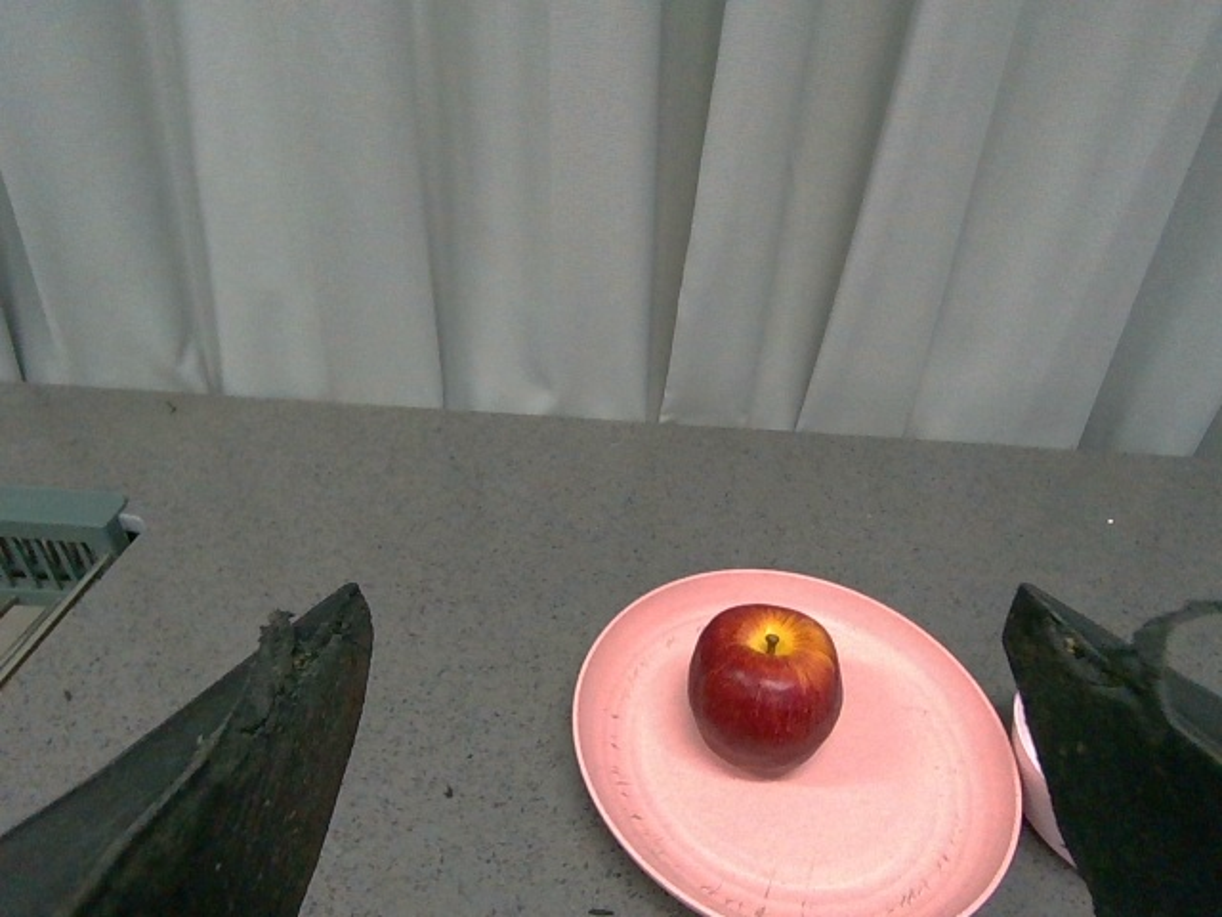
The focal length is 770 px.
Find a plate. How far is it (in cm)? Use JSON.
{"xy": [902, 816], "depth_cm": 37.8}
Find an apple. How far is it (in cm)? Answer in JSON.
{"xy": [766, 692], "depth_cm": 35.5}
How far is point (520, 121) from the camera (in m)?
0.572
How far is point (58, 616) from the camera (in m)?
0.476
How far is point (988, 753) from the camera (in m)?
0.394
